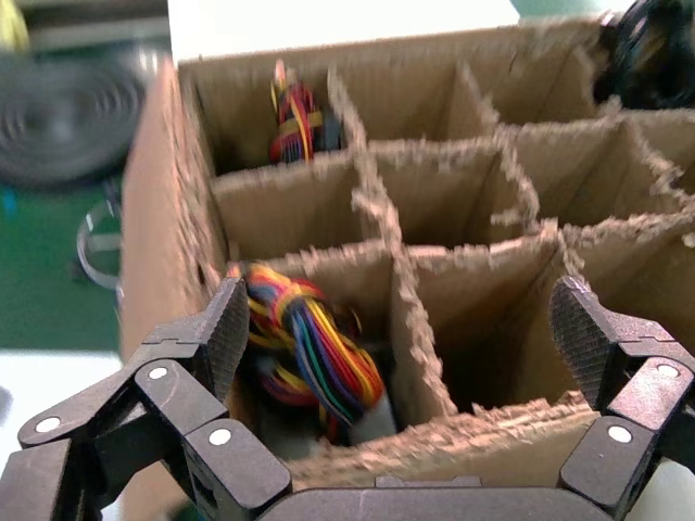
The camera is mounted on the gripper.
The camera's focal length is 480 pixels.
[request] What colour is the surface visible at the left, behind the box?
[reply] The surface there is green.
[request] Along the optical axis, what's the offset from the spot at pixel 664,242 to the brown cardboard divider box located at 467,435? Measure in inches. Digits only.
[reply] -3.8
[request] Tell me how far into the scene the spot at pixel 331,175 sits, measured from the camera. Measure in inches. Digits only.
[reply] 11.0
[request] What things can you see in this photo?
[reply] A divided cardboard box, bundles of colourful wires, a coiled black item and black gripper fingers.
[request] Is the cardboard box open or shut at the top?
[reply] The cardboard box is open at the top.
